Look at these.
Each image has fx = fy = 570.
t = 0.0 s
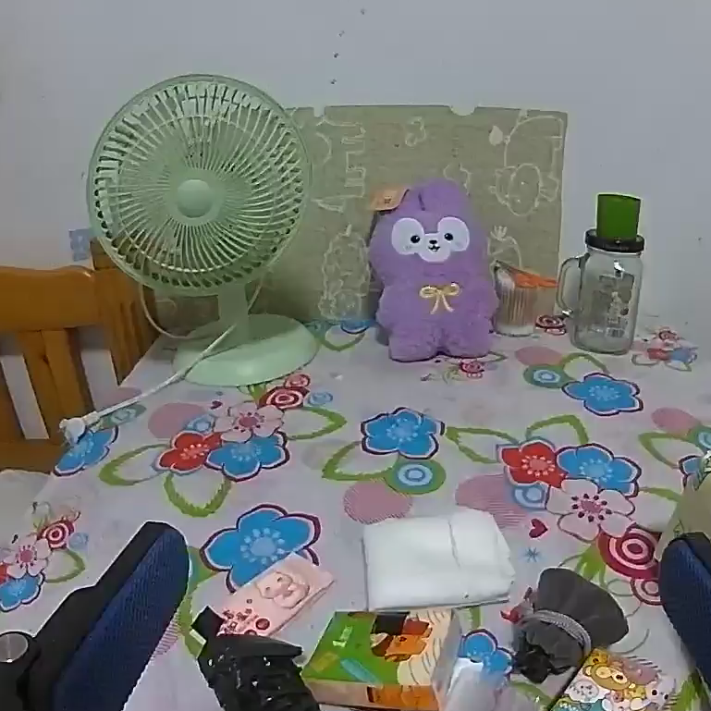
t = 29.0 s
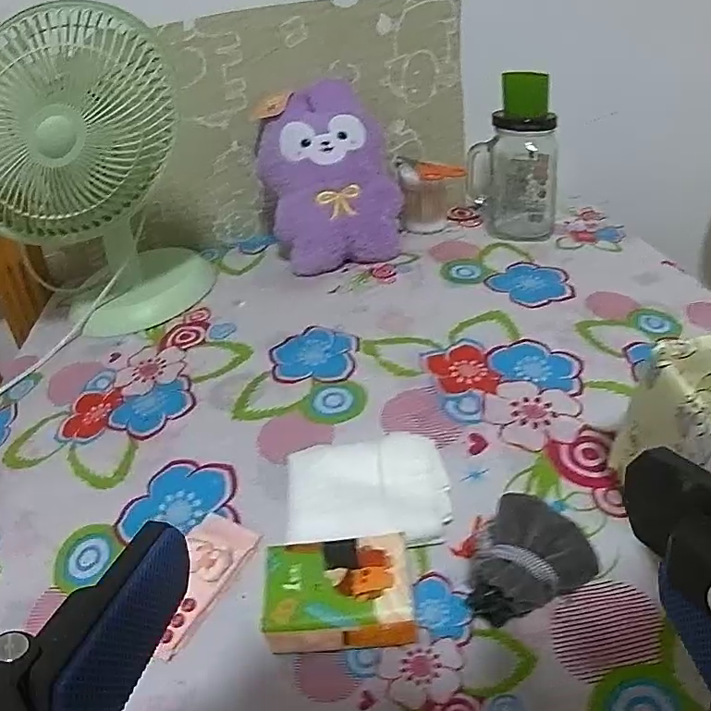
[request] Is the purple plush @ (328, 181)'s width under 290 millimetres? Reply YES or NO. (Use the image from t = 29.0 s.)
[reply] YES
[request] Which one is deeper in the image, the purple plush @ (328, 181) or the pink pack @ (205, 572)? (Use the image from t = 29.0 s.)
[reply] the purple plush
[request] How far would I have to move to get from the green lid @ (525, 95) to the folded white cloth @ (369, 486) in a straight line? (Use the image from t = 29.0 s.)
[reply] 441 millimetres
